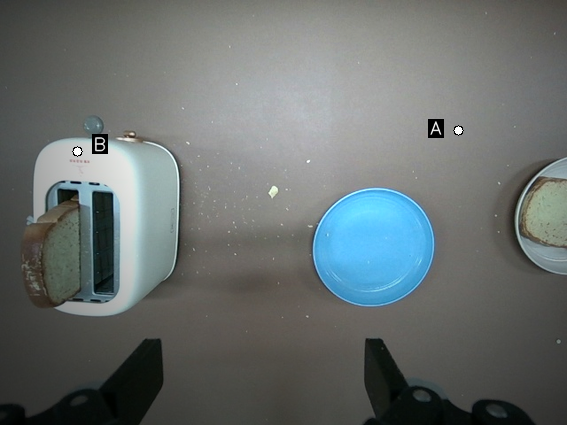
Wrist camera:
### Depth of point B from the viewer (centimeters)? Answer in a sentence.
In this image, the depth of point B is roughly 39.5 cm.

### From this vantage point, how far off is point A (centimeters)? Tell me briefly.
The scene depth at point A is 55.2 cm.

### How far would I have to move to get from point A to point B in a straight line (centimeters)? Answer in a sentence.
Going straight from point A to point B covers 54.7 cm.

